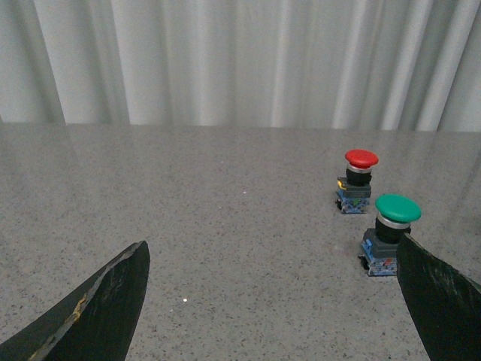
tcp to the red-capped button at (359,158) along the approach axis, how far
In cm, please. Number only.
24.5
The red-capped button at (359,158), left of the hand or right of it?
right
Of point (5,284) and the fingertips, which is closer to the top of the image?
the fingertips
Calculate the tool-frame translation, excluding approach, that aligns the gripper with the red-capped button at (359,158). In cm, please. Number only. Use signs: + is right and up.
13.2, -8.4
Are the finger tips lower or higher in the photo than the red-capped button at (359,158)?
lower
